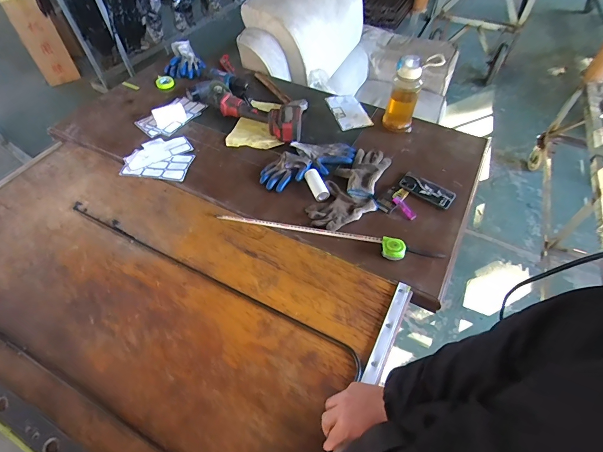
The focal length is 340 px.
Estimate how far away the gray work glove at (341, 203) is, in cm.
94.9
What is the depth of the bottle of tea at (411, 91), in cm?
108.6
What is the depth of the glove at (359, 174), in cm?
102.9
